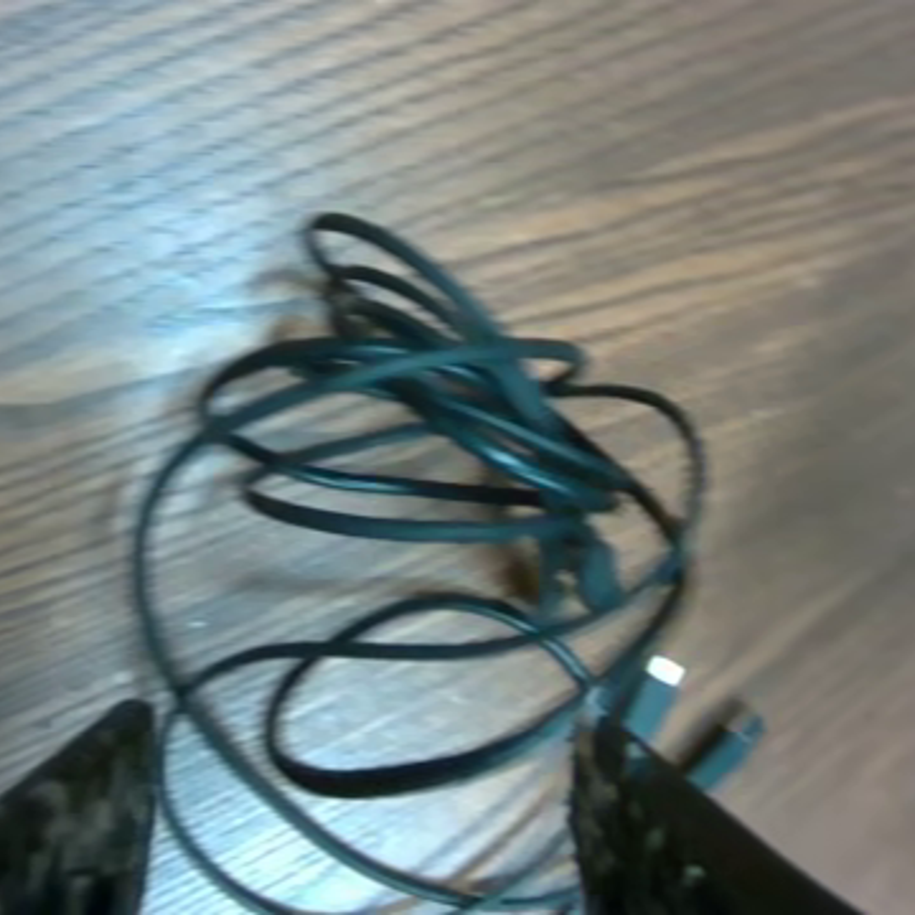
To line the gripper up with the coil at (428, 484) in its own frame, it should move 1.5 centimeters right and 4.0 centimeters down.
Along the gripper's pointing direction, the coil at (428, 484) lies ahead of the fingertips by 14.1 centimeters.
